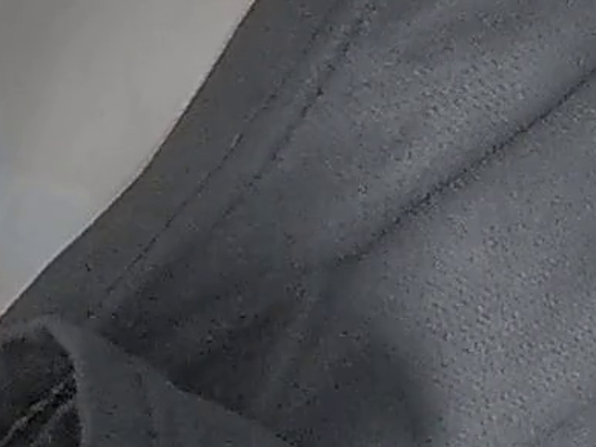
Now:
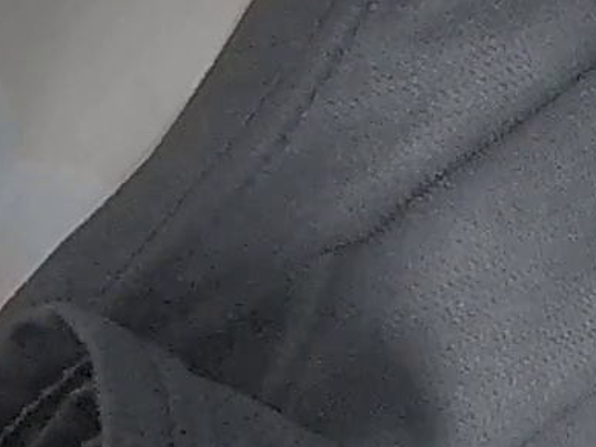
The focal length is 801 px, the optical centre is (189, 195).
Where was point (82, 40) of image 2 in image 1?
[74, 56]
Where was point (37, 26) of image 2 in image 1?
[29, 42]
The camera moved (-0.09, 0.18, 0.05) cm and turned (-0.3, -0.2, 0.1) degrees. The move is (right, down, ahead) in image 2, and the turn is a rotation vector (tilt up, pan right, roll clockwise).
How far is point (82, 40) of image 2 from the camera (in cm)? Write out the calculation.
Match in image 1: (74, 56)
Lens distortion: small
With the camera's turn undone = (74, 56) rotated by (0.3, 0.2, -0.1) degrees = (77, 52)
Parallax in y = 52 - 40 = 12 px
Pixels from centre = 52 - 195 = -143 px
Depth = (focal length × move down - pixels from centre × move ahead) / parallax = (801 × 0.18 - (-143) × 0.05) / 12 = (144.18 - (-7.15)) / 12 = 151.33 / 12 = 12.6 cm
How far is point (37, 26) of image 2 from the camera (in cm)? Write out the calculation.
Match in image 1: (29, 42)
Lens distortion: small
With the camera's turn undone = (29, 42) rotated by (0.3, 0.2, -0.1) degrees = (31, 38)
Parallax in y = 38 - 26 = 12 px
Pixels from centre = 38 - 195 = -157 px
Depth = (focal length × move down - pixels from centre × move ahead) / parallax = (801 × 0.18 - (-157) × 0.05) / 12 = (144.18 - (-7.85)) / 12 = 152.03 / 12 = 12.7 cm
